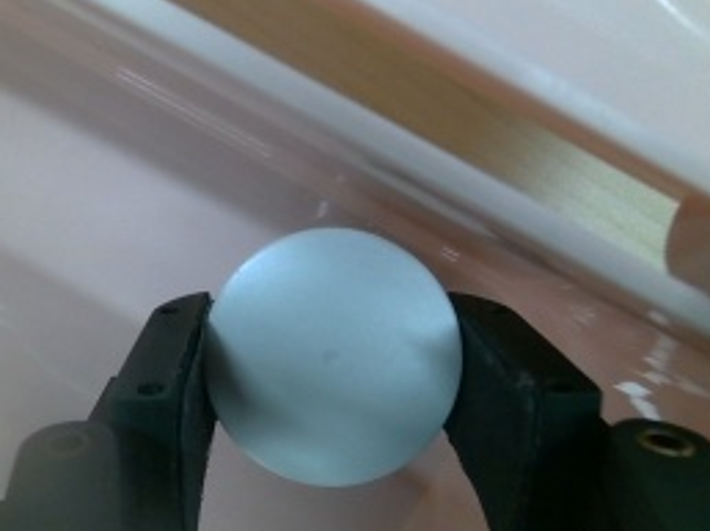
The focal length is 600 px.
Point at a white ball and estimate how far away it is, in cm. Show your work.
Position in the image: (334, 345)
Endpoints: (334, 229), (334, 485)
Span in the image = 485 - 229 = 256 px
Real span ~ 3.9 cm
Depth = focal length * real span / span in the image = 600 * 3.9 / 256 = 9.1 cm
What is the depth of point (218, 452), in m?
0.195
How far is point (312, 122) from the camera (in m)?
0.172
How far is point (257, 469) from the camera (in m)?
0.195
